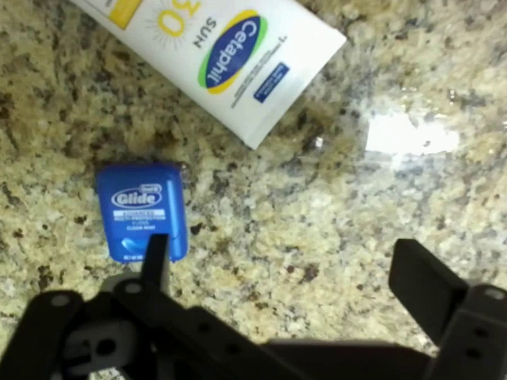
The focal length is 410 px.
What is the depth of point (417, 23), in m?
0.171
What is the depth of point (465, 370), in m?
0.078
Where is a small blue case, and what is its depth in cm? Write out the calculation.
Location: (139, 187)
Edge pixels: (102, 217), (184, 209)
Apparent size = sqrt((184 - 102)**2 + (217 - 209)**2) = 82 px
Actual size ~ 4.1 cm
Distance from the camera = focal length * actual size / apparent size = 410 * 4.1 / 82 = 20.5 cm
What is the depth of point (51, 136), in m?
0.202
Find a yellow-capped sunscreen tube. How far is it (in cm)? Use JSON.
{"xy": [241, 51], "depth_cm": 17.0}
